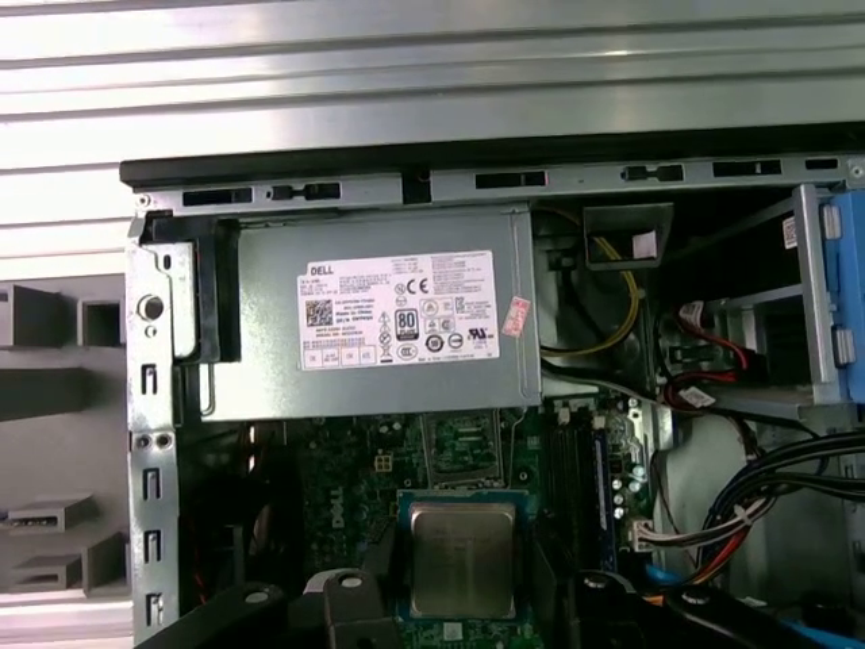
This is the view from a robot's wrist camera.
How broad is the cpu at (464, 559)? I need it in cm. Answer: 2.8 cm
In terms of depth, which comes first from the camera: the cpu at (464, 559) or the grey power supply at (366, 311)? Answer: the cpu
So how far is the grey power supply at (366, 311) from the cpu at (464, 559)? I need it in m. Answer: 0.100 m
